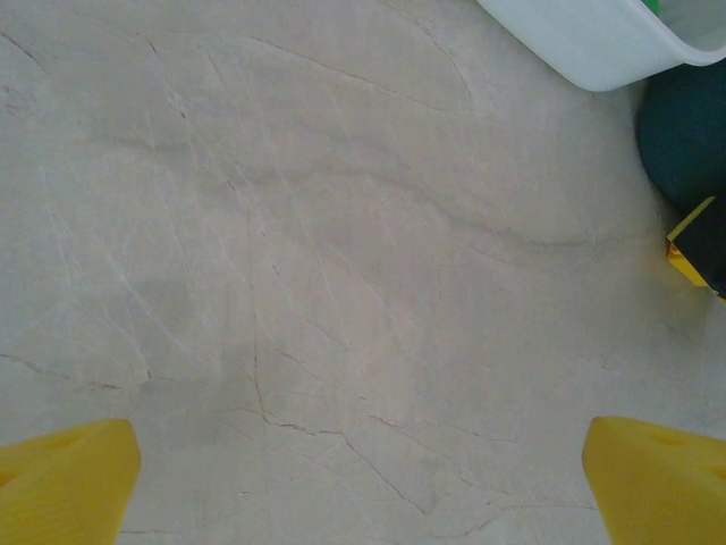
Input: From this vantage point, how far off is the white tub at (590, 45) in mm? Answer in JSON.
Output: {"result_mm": 228}
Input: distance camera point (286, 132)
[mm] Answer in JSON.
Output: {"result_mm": 192}
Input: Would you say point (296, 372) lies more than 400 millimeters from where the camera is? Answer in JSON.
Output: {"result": false}
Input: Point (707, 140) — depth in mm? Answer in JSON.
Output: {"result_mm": 241}
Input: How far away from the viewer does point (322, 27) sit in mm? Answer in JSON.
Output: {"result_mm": 203}
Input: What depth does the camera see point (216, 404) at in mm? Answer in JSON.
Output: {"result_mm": 172}
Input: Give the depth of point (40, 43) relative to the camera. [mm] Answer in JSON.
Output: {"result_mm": 157}
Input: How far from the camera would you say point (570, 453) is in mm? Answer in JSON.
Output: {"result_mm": 248}
